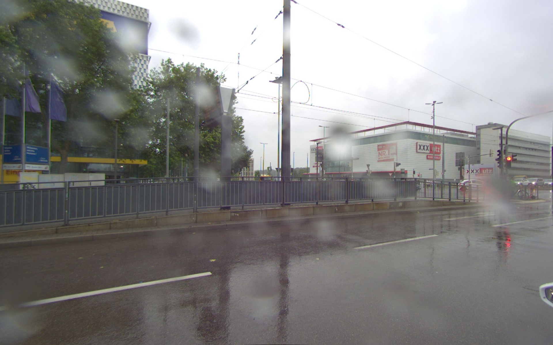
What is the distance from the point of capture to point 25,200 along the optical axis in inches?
237

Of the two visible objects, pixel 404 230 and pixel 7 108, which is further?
pixel 7 108

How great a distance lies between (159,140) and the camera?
3404cm

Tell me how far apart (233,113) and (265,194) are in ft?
102

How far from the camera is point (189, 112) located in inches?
1426

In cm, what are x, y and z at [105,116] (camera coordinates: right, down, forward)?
(-2038, -656, 3347)

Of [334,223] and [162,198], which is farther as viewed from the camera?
[334,223]

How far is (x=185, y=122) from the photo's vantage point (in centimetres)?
3439

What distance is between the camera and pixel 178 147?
118ft

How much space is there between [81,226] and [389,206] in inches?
413

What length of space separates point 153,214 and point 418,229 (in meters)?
11.3

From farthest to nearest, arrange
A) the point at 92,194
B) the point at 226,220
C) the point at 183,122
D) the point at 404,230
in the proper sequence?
1. the point at 183,122
2. the point at 404,230
3. the point at 226,220
4. the point at 92,194

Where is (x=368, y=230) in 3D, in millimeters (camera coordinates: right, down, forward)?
(3591, 2137, 11357)

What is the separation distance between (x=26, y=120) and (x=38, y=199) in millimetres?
31705

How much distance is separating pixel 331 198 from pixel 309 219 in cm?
190

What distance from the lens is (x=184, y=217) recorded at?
749cm

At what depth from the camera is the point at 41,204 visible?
19.9ft

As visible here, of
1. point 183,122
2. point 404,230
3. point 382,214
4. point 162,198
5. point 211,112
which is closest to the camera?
point 162,198

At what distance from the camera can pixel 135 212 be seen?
7.29 metres

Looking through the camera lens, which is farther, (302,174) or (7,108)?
(7,108)

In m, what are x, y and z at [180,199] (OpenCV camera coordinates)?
(-2.65, 0.65, 7.63)

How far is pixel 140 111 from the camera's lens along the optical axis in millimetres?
37407

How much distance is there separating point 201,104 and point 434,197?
11985 mm
